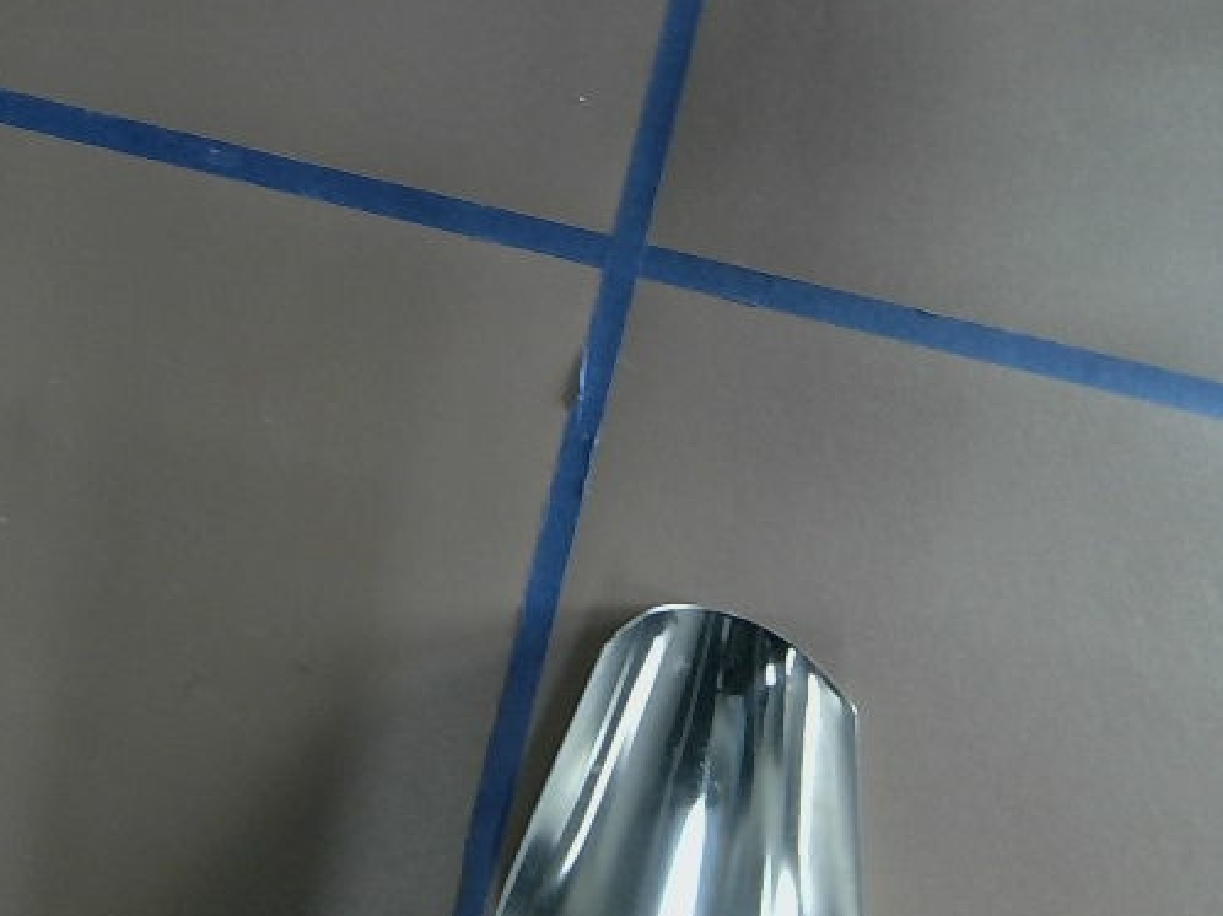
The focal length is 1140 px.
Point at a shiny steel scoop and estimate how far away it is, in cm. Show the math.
Position in the image: (649, 799)
Edge pixels: (543, 789), (855, 789)
Apparent size = 855 - 543 = 312 px
Physical size ≈ 8.8 cm
Depth = focal length * physical size / apparent size = 1140 * 8.8 / 312 = 32.2 cm
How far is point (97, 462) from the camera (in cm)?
32.7
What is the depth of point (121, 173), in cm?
32.9
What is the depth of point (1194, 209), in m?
0.326
